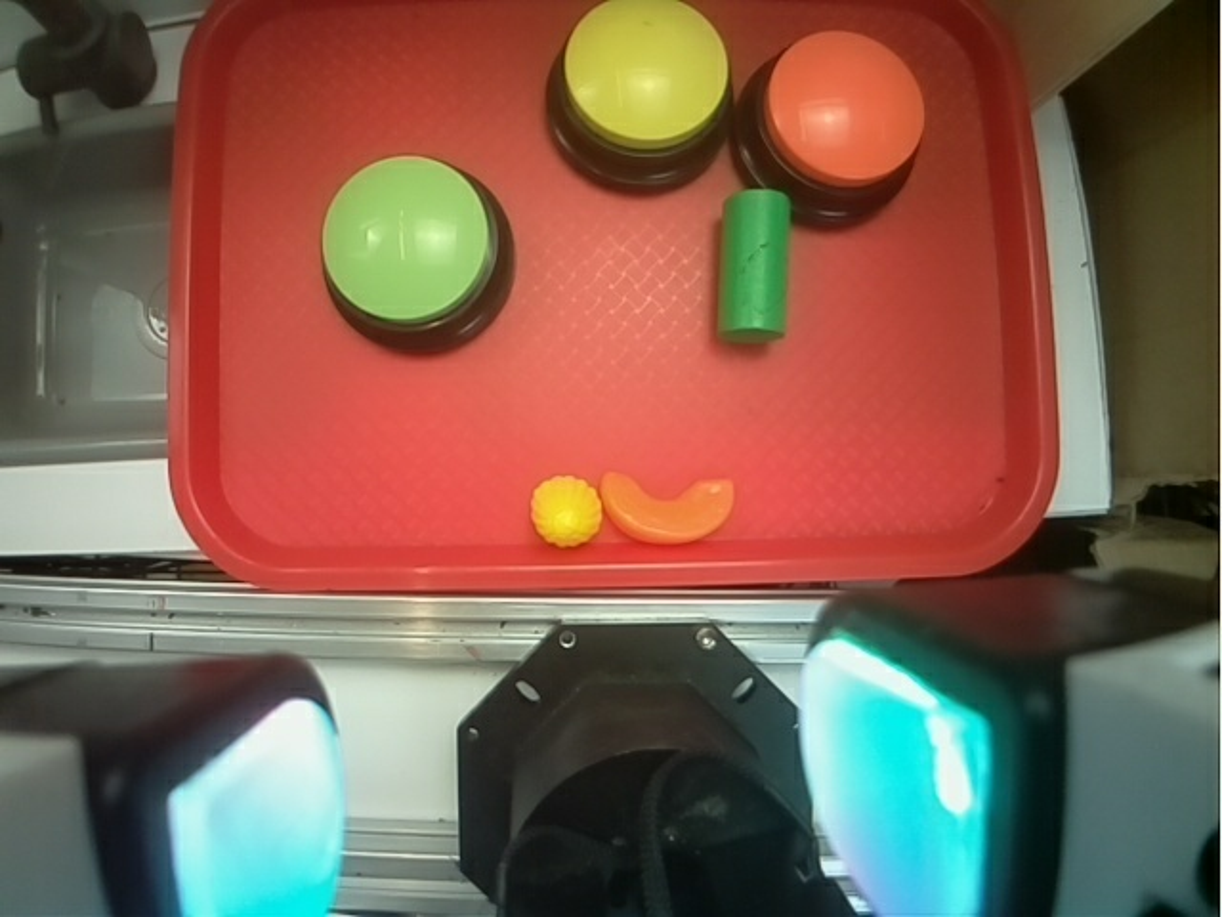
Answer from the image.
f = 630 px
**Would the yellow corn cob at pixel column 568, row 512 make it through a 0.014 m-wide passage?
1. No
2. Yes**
1.

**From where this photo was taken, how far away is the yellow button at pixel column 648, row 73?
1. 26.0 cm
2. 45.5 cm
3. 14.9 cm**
1.

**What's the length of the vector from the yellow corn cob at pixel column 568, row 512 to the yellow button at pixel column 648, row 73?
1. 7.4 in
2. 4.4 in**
1.

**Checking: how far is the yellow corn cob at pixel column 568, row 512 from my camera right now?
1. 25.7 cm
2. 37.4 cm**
1.

